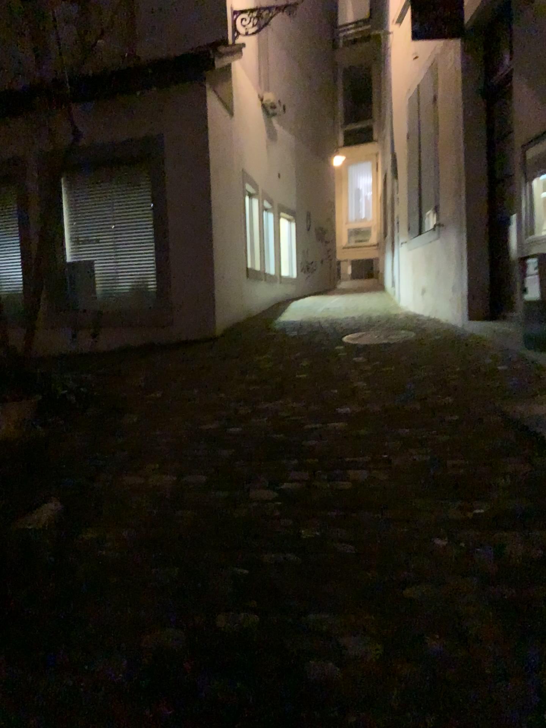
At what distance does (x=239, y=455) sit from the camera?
9.39 ft

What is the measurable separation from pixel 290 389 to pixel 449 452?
1.42m

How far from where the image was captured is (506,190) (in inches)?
182

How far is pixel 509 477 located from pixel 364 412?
1.09 metres

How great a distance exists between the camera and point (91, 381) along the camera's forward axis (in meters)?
4.36

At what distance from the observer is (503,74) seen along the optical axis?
180 inches

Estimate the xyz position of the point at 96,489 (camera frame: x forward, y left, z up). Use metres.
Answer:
(2.53, 0.73, -0.56)

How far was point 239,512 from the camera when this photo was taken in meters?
2.27

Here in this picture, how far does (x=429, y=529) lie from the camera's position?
2.10 metres

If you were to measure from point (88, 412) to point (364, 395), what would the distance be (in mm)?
1682

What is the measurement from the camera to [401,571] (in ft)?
6.15

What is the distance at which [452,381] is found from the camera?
3.84 m

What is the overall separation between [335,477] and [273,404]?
1.17 meters

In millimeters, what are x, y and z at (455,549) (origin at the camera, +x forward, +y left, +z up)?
(1980, -600, -632)

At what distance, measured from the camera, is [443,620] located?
1.67 meters

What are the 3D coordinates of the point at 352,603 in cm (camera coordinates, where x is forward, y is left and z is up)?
(174, -23, -71)
